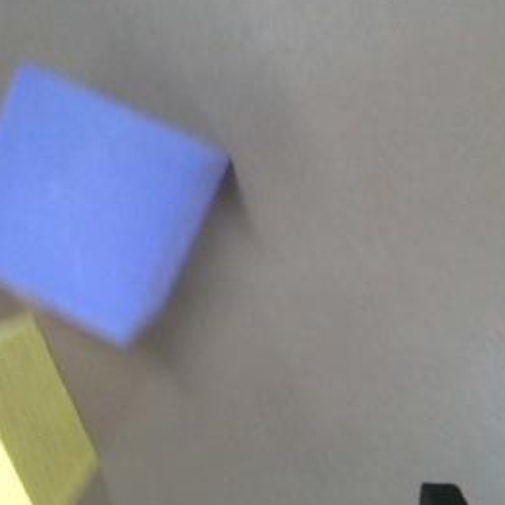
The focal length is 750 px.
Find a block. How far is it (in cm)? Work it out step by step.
Position in the image: (87, 201)
Edges: (36, 306), (128, 106)
Size in the image = sqrt((128 - 36)^2 + (306 - 106)^2) = 220 px
Real size: about 6.3 cm
Depth = focal length * real size / size in the image = 750 * 6.3 / 220 = 21.5 cm
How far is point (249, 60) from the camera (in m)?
0.263
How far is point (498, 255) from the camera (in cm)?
26.5
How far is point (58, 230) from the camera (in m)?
0.214
